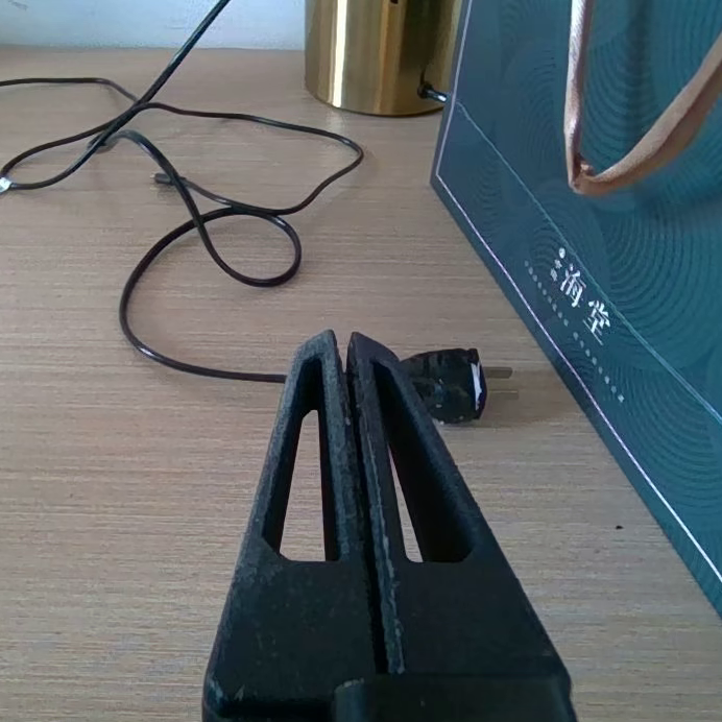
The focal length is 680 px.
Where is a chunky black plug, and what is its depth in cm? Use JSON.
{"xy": [452, 384], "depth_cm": 28.1}
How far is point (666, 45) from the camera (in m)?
0.20
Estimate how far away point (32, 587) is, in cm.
23.9
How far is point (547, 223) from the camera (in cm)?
29.1
